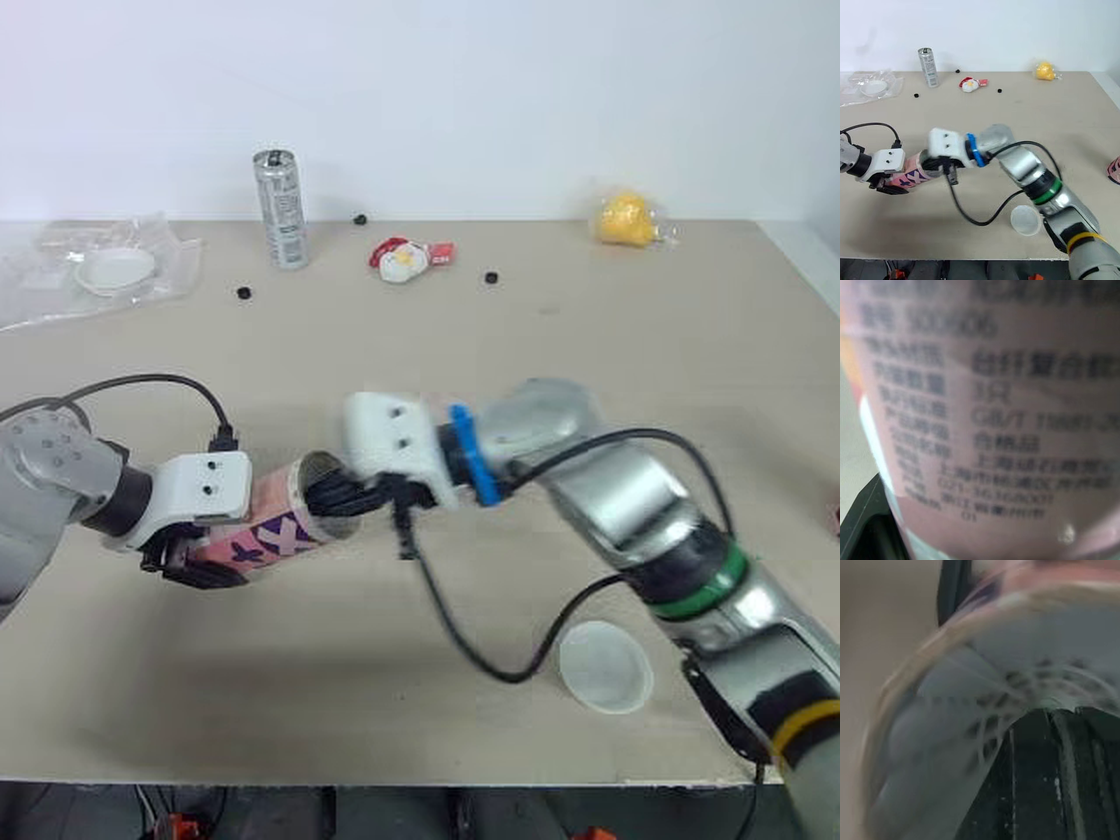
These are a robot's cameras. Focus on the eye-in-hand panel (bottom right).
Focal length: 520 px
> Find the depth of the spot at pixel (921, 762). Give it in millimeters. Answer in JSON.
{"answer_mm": 100}
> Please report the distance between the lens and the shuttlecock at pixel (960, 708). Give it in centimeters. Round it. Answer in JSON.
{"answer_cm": 10}
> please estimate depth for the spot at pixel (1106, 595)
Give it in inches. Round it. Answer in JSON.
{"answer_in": 3}
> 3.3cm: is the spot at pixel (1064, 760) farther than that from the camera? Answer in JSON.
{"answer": true}
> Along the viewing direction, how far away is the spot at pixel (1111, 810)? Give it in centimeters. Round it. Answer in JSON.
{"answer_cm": 6}
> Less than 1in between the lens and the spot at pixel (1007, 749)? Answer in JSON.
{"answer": false}
